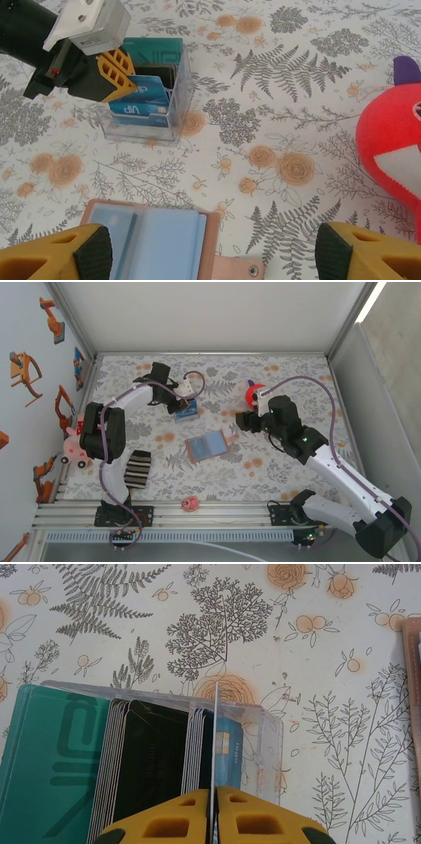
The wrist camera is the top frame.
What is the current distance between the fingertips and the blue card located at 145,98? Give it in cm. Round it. About 31 cm
